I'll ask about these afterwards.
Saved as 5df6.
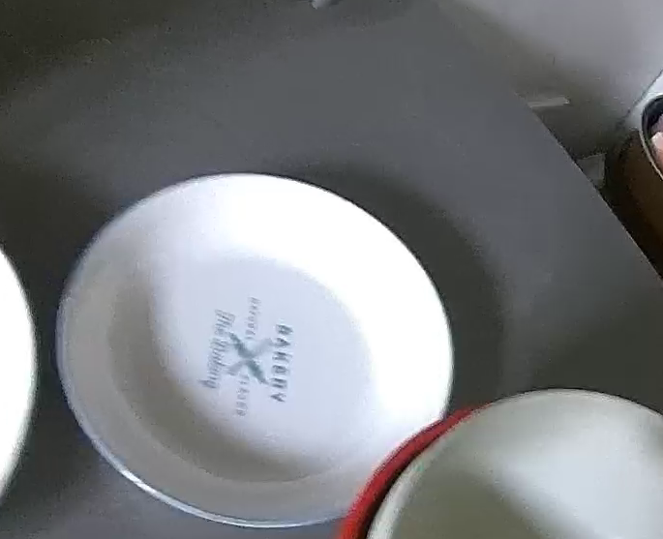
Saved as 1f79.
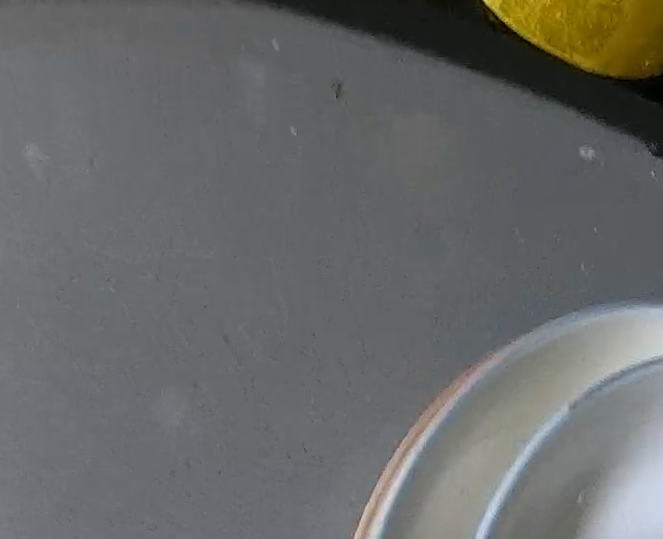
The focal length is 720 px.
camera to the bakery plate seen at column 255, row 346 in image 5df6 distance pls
33.6 cm
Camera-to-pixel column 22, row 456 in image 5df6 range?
28.8 cm
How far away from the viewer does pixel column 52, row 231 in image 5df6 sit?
35.5 cm
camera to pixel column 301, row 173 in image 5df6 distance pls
41.4 cm
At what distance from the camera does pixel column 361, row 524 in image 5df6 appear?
22.3 cm
